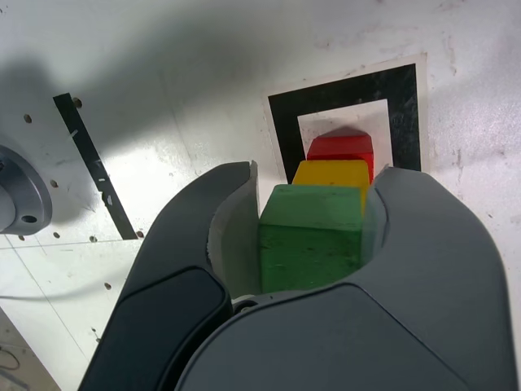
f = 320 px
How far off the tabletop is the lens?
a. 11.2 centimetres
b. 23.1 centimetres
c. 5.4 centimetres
b. 23.1 centimetres
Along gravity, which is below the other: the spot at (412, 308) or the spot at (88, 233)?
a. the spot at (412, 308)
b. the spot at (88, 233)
b. the spot at (88, 233)
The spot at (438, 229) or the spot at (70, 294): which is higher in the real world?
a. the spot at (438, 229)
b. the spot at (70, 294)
a. the spot at (438, 229)
